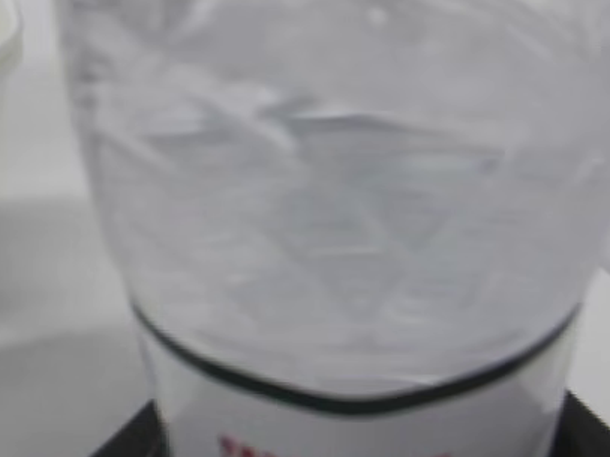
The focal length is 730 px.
Who is nearer to the camera, point column 0, row 183 or point column 9, row 376?
Out of point column 0, row 183 and point column 9, row 376, closest to the camera is point column 9, row 376.
Say the depth of point column 65, row 384.
In this image, the depth of point column 65, row 384 is roughly 0.264 meters.
Camera distance of point column 56, row 65?
From where the picture was taken, point column 56, row 65 is about 0.505 meters away.
I'd like the distance from the camera to point column 541, row 390.
Point column 541, row 390 is at a depth of 0.101 meters.
Of point column 51, row 216 and point column 83, row 439, which lies nearer to the camera?
From the camera's viewpoint, the closer of point column 51, row 216 and point column 83, row 439 is point column 83, row 439.
